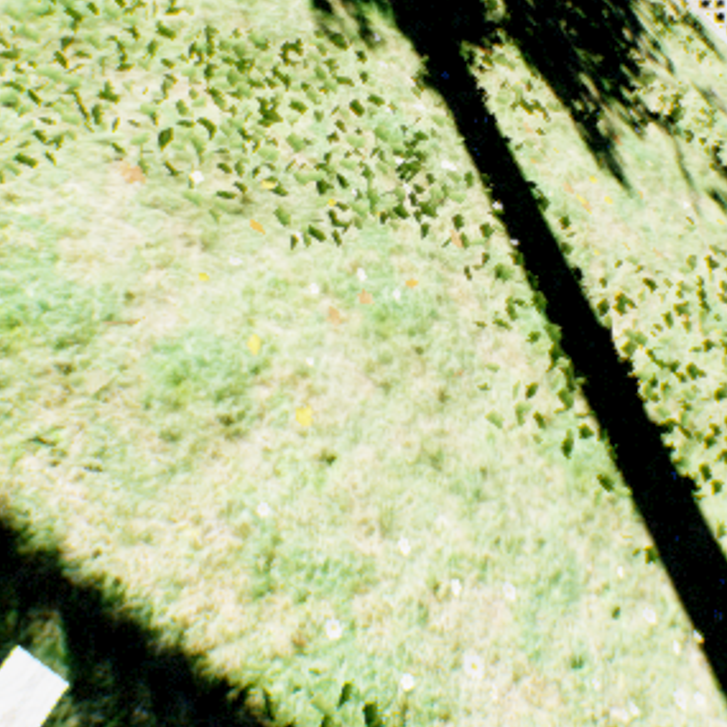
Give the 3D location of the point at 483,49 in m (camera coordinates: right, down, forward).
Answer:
(1.07, -2.82, 6.89)

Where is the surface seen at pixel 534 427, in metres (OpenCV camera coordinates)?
(1.01, 0.34, 4.92)

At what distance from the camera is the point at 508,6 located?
770cm

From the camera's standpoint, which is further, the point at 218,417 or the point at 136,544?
the point at 218,417

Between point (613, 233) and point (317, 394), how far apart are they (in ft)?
11.9

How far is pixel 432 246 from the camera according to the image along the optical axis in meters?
5.16

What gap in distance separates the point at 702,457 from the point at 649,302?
50.6 inches

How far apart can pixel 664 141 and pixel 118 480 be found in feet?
23.0

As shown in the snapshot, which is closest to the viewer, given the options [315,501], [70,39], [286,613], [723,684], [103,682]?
[103,682]

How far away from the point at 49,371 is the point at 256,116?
206cm

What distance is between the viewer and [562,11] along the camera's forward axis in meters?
8.48

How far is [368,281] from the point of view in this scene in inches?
184

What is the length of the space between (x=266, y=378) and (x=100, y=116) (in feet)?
5.12

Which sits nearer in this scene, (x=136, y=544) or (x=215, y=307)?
(x=136, y=544)

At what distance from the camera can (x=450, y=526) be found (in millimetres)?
4221

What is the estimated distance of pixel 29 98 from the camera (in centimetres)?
389

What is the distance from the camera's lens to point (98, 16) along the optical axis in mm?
4387

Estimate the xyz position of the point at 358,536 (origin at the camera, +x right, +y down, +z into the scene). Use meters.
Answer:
(-0.01, 0.73, 3.89)

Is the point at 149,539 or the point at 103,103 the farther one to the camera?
the point at 103,103

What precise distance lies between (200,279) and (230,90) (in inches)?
56.3

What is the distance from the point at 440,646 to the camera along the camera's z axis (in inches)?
153

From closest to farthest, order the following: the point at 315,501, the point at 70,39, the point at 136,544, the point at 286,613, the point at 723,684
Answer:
1. the point at 136,544
2. the point at 286,613
3. the point at 315,501
4. the point at 70,39
5. the point at 723,684

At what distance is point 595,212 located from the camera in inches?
261
